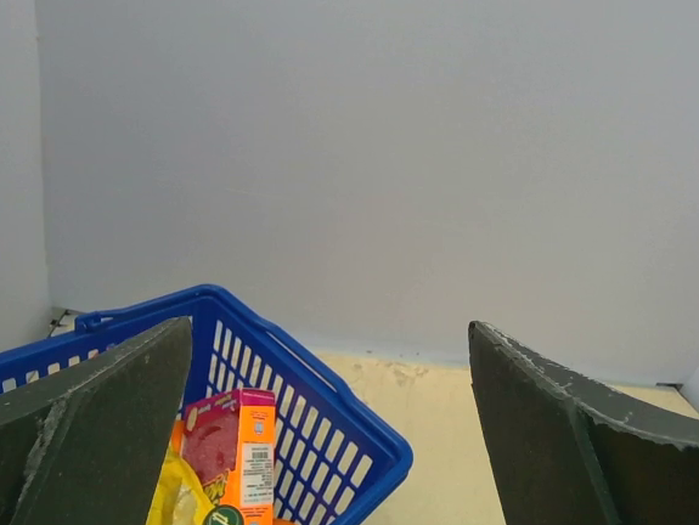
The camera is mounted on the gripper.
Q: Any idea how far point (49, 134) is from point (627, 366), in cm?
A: About 104.8 centimeters, straight-line.
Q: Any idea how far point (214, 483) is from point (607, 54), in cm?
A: About 68.6 centimeters, straight-line.
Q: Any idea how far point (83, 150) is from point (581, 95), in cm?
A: About 67.4 centimeters, straight-line.
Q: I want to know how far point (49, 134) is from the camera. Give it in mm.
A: Somewhere near 605 millimeters.
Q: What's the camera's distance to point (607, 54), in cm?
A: Its depth is about 61.3 centimeters.
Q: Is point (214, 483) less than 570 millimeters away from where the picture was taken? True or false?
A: true
